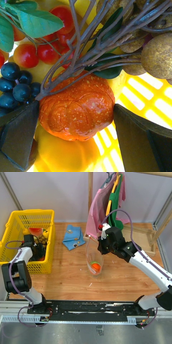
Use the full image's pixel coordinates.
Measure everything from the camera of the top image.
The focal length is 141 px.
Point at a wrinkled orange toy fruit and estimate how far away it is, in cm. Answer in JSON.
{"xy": [76, 108], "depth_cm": 11.5}
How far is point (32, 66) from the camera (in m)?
0.146
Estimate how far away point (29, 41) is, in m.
0.142
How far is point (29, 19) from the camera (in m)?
0.092
